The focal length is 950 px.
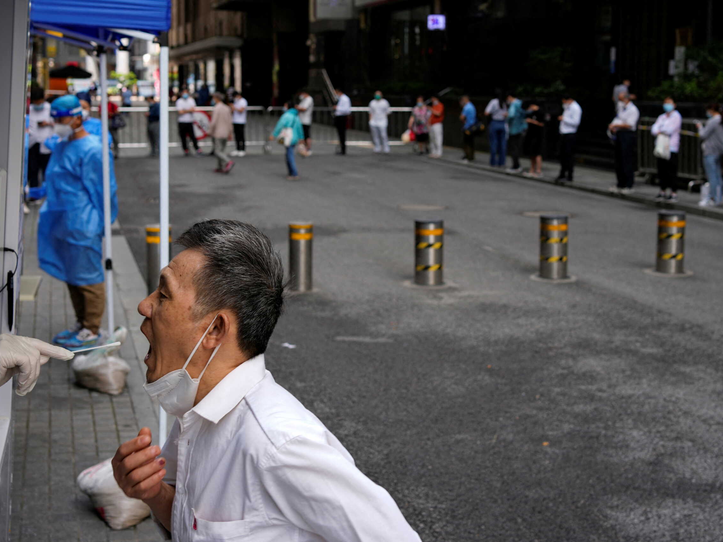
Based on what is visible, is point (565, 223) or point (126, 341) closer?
point (126, 341)

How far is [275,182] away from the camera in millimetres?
21491

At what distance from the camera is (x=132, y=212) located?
55.3 ft

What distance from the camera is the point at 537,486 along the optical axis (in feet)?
17.7

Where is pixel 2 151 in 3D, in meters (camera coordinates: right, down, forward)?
(-1.44, -0.48, 3.81)

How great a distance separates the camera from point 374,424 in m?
6.33

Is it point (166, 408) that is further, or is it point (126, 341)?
point (126, 341)

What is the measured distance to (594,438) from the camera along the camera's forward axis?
20.1 ft

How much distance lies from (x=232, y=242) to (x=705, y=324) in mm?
7705

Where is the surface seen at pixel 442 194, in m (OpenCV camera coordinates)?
(1.69, -1.59, 19.80)

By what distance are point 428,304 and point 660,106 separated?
14.5 meters

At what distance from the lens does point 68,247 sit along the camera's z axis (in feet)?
23.8

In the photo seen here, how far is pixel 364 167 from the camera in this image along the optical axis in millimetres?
25266

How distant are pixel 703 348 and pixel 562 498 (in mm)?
3584

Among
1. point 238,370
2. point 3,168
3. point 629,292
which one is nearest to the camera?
point 238,370

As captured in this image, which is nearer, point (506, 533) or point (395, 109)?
point (506, 533)

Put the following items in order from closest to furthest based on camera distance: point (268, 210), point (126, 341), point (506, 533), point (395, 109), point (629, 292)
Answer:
1. point (506, 533)
2. point (126, 341)
3. point (629, 292)
4. point (268, 210)
5. point (395, 109)

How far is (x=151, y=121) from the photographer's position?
86.9ft

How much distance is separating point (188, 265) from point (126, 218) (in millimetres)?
14367

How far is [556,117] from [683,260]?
16.0 m

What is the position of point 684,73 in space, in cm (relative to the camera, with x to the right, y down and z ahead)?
(766, -468, 2261)

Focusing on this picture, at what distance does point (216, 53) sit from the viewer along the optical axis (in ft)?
238

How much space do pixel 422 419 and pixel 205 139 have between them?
2928cm
